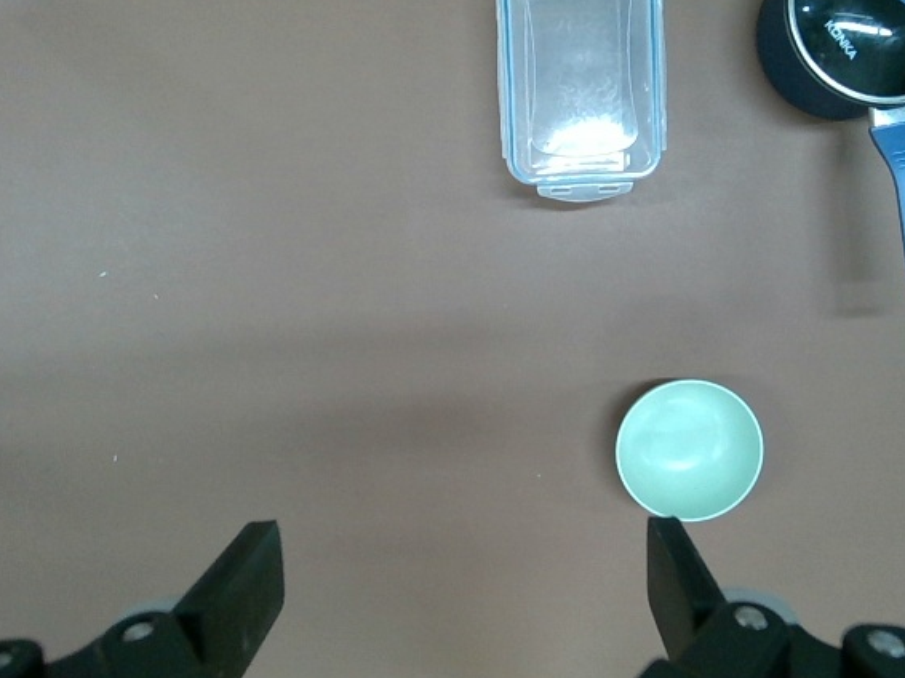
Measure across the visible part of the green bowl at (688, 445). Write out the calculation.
Physical size ≈ 13.4 cm
Opposite edges: (618, 435), (762, 464)
Size in the image = √((762 − 618)² + (464 − 435)²) = 147 px
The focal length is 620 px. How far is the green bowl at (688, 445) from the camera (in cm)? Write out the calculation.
Depth = focal length × physical size ÷ size in the image = 620 × 13.4 ÷ 147 = 56.5 cm
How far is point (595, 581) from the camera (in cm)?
63.5
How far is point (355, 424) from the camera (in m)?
0.631
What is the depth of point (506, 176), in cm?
60.3
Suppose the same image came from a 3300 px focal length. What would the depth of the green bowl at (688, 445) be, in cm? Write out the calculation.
Depth = focal length × physical size ÷ size in the image = 3300 × 13.4 ÷ 147 = 300.8 cm
